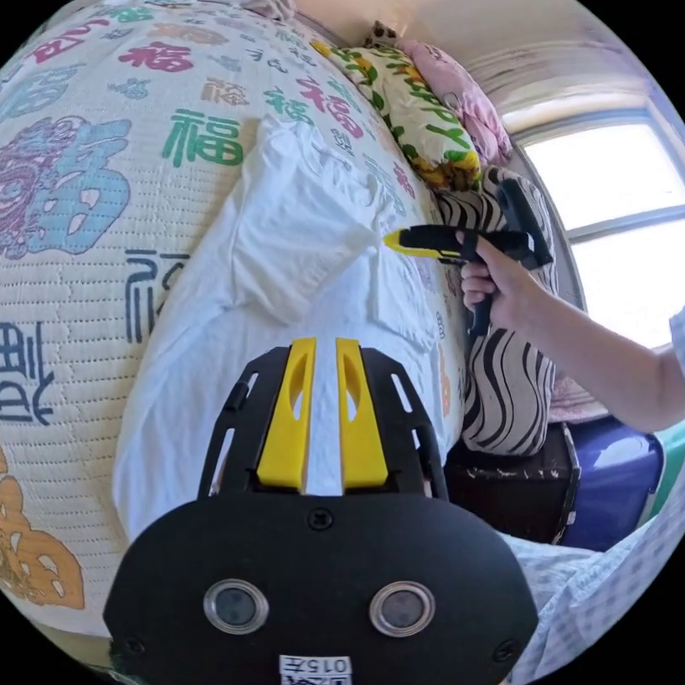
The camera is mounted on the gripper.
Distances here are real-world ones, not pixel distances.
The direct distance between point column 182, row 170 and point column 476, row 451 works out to one hundred four centimetres.
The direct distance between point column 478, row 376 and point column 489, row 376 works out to four centimetres.
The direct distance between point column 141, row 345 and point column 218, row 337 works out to seven centimetres.
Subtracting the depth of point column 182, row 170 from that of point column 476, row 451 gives fifty-five centimetres.
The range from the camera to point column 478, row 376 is seventy-two centimetres.
